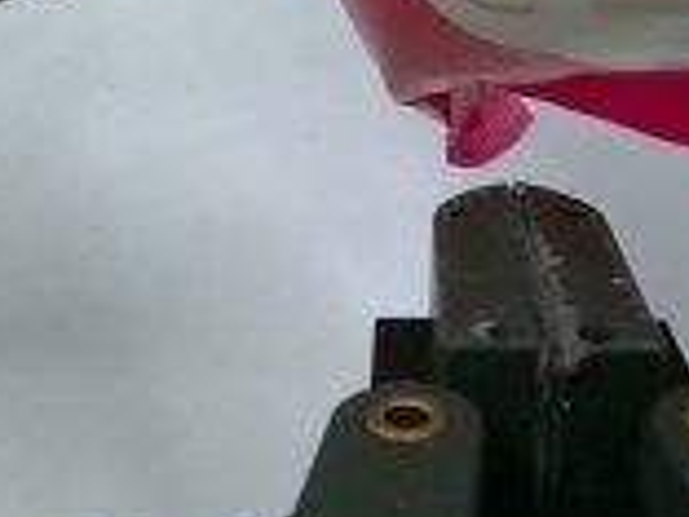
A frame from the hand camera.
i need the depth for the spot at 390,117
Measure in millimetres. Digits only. 314
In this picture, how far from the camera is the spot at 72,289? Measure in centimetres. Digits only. 28.8
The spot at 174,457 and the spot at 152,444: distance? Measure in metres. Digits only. 0.007
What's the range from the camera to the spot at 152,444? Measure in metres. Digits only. 0.237
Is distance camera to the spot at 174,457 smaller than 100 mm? No
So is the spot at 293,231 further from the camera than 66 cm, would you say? No
